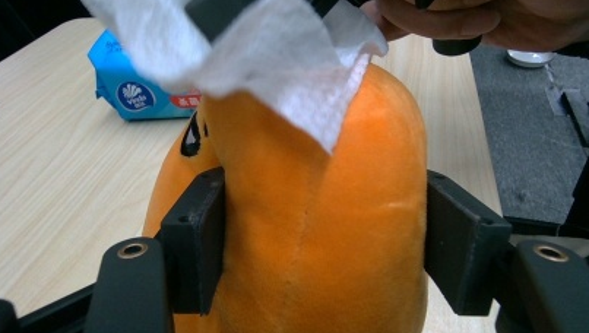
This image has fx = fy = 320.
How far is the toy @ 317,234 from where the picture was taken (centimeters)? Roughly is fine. 7 centimeters or so.
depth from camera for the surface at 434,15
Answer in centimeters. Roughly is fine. Maybe 14 centimeters.
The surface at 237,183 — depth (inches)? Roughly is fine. Around 3 inches.
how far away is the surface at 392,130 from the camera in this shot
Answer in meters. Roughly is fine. 0.07 meters.
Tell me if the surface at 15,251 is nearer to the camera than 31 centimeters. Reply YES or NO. YES
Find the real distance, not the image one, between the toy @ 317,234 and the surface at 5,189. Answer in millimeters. I get 310 millimeters.
